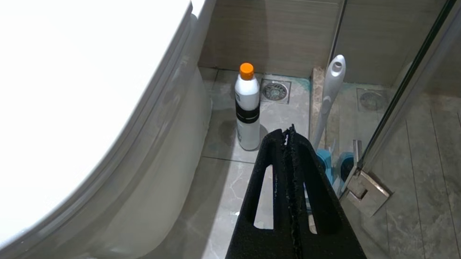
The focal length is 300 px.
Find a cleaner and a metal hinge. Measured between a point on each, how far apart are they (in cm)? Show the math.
Cleaner: at (247, 108), depth ≈ 74.8 cm
Metal hinge: at (369, 192), depth ≈ 47.5 cm
Offset in the image plane ≈ 26.2 cm
Depth offset = 74.8 − 47.5 = 27.3 cm
Straight-line distance = √(offset in the image plane² + depth offset²) = √(26.2² + 27.3²) = 37.8 cm
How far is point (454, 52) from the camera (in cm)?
27.8
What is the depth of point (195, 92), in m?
0.868
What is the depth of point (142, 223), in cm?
64.2
